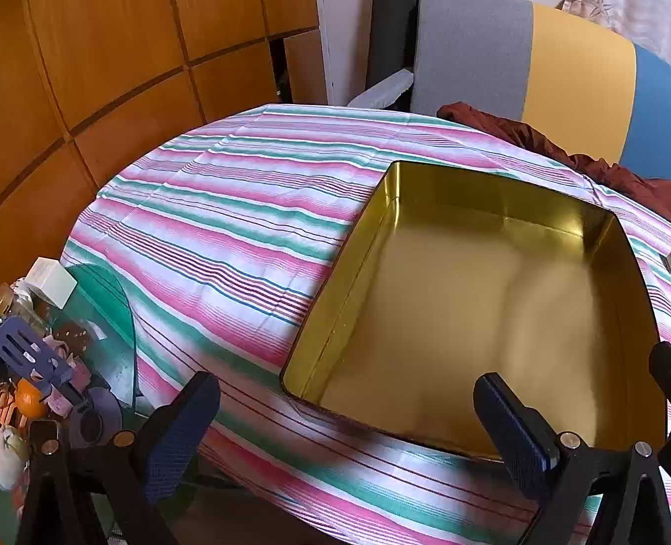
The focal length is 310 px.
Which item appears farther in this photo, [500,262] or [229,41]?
[229,41]

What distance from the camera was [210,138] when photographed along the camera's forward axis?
578 millimetres

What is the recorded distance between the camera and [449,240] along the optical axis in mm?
299

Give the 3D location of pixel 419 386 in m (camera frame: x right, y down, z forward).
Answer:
(0.062, 0.083, 0.207)

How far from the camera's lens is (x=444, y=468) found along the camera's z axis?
16.2 cm

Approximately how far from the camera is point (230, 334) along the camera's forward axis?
251 mm

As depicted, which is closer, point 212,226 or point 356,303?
point 356,303

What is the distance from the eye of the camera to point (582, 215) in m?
0.257

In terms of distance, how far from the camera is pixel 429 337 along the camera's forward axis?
0.232 metres

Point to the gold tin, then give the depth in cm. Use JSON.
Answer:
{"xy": [492, 215], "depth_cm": 31.6}

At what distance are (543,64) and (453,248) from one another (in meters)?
0.857

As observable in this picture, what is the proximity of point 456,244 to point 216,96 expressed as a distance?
0.864 meters

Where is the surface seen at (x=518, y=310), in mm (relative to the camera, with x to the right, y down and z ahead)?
(163, 33, 235)

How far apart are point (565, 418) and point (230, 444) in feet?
0.845

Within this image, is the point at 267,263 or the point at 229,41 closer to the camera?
the point at 267,263

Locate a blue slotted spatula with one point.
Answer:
(33, 354)

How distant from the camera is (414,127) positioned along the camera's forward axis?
0.483 metres

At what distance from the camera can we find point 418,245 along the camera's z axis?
299 millimetres

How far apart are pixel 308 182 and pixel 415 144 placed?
0.187 metres
